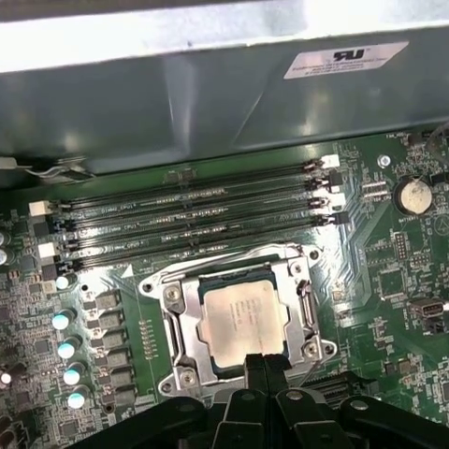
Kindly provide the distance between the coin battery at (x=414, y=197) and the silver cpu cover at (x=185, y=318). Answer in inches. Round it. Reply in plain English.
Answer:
As the crow flies, the coin battery at (x=414, y=197) to the silver cpu cover at (x=185, y=318) is 6 inches.
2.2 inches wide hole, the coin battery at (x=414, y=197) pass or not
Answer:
Yep
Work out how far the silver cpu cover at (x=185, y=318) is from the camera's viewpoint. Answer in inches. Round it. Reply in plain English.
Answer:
As far as I can tell, the silver cpu cover at (x=185, y=318) is 8 inches from the camera.
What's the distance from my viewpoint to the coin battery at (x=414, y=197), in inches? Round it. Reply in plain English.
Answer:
Looking through the camera, the coin battery at (x=414, y=197) is about 8 inches away.
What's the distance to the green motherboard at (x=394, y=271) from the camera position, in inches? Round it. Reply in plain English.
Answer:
Measured from the camera, the green motherboard at (x=394, y=271) is 9 inches away.
